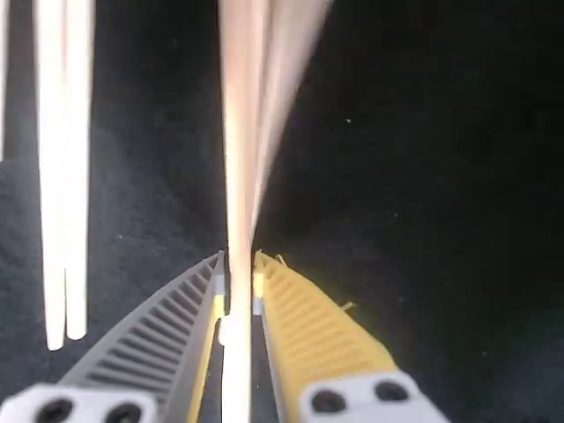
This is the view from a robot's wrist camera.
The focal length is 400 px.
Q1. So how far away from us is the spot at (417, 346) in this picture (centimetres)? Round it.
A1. 15

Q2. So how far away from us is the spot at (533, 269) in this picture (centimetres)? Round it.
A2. 14

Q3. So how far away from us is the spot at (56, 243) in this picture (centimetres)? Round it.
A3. 13

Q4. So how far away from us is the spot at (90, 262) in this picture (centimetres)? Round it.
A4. 14

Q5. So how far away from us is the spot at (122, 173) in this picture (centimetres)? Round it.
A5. 12

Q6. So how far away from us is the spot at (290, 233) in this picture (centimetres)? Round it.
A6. 13

